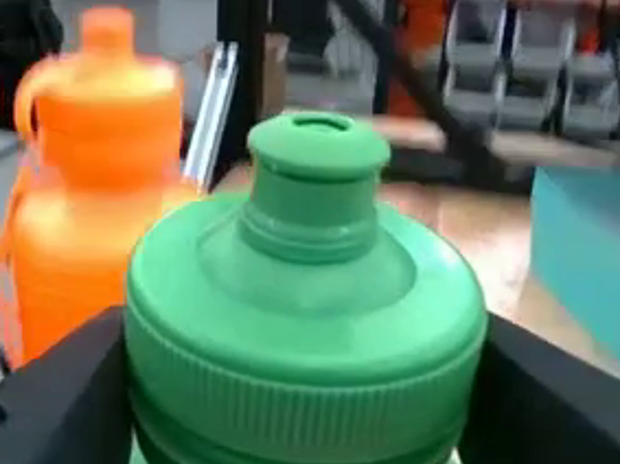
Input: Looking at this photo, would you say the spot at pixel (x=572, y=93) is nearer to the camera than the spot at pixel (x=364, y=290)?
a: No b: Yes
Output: a
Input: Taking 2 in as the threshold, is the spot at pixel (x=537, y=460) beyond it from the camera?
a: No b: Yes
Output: b
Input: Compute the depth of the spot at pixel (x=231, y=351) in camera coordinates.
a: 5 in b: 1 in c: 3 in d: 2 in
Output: c
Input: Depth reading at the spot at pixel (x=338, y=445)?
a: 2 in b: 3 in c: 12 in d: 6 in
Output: b
